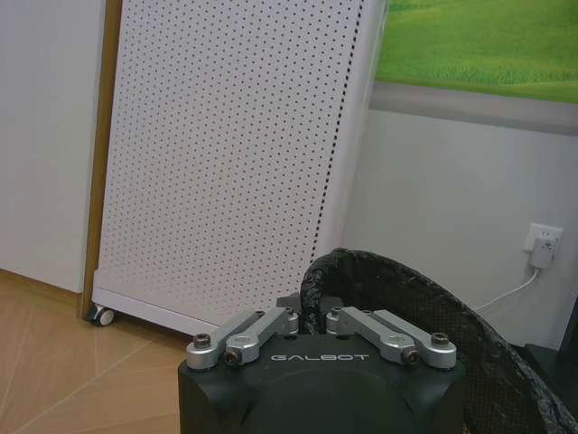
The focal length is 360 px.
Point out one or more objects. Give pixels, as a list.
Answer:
- trash bin [425,307]

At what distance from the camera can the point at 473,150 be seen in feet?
3.474

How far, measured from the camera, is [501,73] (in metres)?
1.014

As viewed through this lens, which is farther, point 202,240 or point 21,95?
point 21,95

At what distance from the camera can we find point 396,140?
111.5cm

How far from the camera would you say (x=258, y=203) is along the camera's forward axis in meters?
0.744

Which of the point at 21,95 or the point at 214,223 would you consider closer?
the point at 214,223

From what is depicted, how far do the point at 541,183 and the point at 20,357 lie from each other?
1.374m

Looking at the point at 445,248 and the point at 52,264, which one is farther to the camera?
the point at 445,248

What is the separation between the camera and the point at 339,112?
2.230ft

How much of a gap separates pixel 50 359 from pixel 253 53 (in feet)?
2.491

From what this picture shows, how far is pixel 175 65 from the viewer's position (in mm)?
756

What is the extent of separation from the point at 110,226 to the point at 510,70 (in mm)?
1160

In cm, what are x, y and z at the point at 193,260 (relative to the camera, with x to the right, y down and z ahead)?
(-21.8, 8.8, 80.5)

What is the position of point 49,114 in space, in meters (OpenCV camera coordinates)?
(-0.574, -0.256, 0.842)

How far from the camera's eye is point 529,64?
0.993 meters

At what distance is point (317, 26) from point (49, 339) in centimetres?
88.7

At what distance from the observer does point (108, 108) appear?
82.7 cm
